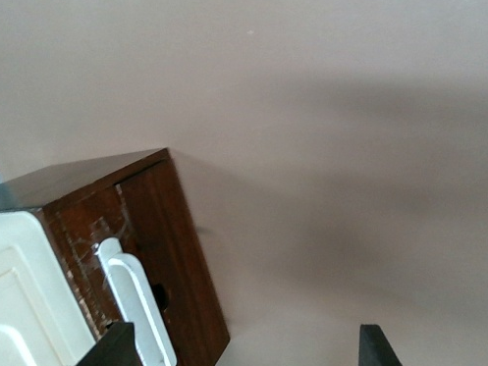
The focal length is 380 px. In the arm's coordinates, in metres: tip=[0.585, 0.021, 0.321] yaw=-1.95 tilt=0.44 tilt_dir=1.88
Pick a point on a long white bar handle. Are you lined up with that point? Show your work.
Long white bar handle: pixel (127, 279)
Going straight down, the gripper lands at: (356, 122)
Offset right in the image ≈ -0.222 m
Offset up in the image ≈ -0.159 m
Image right, in the arm's axes = (cos(yaw), sin(yaw)) = (cos(-1.95), sin(-1.95)) = (-0.370, -0.929)
Image up, in the arm's axes = (-sin(yaw), cos(yaw)) = (0.929, -0.370)
Move = offset right * image right + offset up * image up = -0.222 * (-0.370, -0.929) + (-0.159) * (0.929, -0.370) = (-0.066, 0.265) m
New position = tip + move = (0.585, 0.021) + (-0.066, 0.265) = (0.519, 0.286) m
Distance to move = sqrt((-0.066)^2 + 0.265^2) = 0.273 m
Lined up (within 0.02 m)? 0.273 >= 0.02, so no
